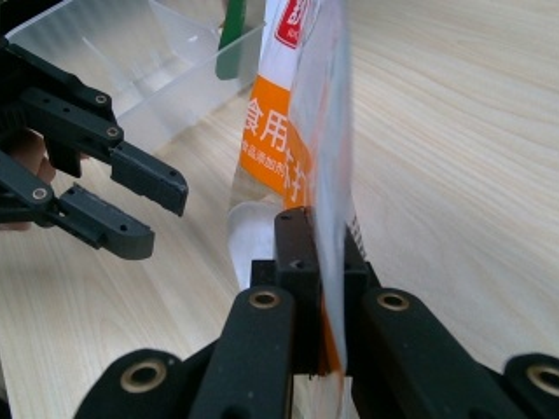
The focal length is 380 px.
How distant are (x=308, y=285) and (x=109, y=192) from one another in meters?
0.280

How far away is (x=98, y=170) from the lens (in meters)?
0.333

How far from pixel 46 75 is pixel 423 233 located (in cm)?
22.1

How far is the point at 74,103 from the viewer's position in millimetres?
188

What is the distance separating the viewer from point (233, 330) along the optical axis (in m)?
0.063

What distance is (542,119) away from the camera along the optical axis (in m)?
0.254

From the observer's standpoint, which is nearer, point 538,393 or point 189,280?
point 538,393

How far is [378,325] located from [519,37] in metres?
0.336

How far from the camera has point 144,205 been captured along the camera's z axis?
0.295 metres

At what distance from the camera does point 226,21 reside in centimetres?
29.5

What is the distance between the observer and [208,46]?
0.338 metres

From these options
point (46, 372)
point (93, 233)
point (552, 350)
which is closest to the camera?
point (93, 233)

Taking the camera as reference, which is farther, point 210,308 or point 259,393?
point 210,308

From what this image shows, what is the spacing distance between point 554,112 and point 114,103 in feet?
1.248

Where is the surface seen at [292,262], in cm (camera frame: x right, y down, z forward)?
(0.3, 1.1, 8.1)

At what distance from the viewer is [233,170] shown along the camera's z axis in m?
0.295

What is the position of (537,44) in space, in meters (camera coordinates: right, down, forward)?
(0.197, -0.127, 0.295)
